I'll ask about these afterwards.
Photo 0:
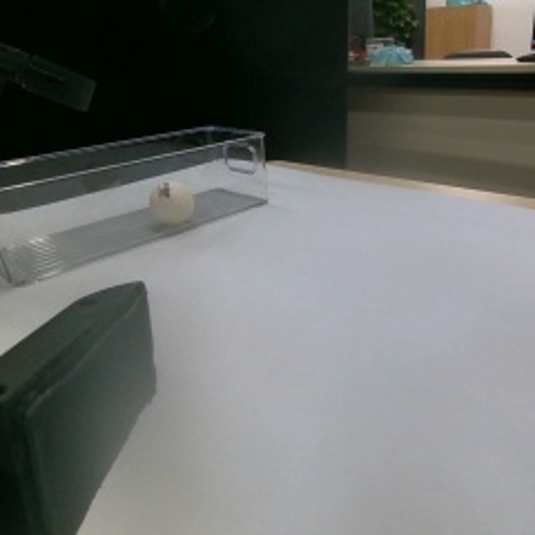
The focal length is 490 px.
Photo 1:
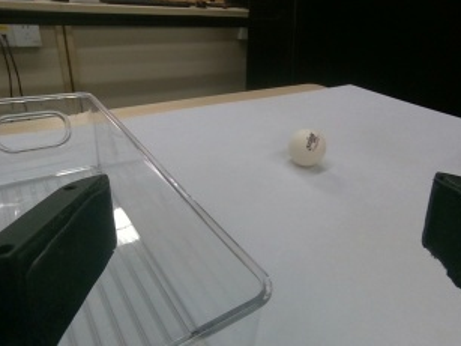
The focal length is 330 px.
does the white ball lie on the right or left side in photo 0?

left

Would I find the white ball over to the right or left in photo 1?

right

